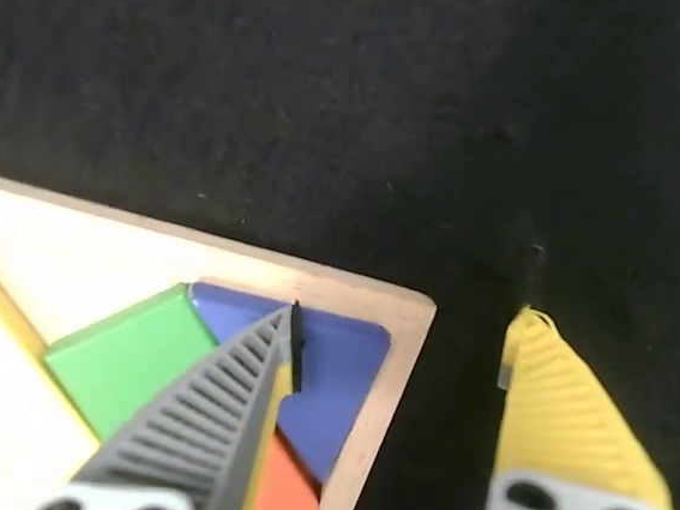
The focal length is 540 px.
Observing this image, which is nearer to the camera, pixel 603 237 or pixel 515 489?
pixel 515 489

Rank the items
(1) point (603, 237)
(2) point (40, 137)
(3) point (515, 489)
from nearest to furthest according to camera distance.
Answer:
(3) point (515, 489) < (2) point (40, 137) < (1) point (603, 237)

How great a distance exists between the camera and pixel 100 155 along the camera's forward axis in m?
0.111

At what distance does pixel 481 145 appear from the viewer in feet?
0.394

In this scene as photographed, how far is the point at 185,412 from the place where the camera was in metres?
0.092

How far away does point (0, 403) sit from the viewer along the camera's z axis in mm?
123

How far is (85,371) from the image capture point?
4.77 inches

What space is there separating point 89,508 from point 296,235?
67 millimetres

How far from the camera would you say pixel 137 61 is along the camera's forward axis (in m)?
0.106

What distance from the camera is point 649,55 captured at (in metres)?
0.119

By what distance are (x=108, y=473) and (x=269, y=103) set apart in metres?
0.073

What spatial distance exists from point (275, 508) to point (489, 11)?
127 mm

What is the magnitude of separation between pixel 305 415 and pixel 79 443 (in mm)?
53

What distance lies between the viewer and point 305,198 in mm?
119

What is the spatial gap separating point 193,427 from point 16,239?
0.057 metres

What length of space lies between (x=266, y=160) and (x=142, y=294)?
41mm

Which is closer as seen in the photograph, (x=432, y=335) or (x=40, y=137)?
(x=40, y=137)

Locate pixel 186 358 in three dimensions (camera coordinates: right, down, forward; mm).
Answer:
(-35, 23, 123)

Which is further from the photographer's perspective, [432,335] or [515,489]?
[432,335]

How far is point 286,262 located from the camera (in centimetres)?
12.2

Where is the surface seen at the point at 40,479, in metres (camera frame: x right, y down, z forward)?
(-0.072, 0.054, 0.130)

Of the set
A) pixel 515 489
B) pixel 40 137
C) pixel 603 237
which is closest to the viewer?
pixel 515 489

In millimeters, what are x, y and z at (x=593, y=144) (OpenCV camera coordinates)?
(57, -25, 124)
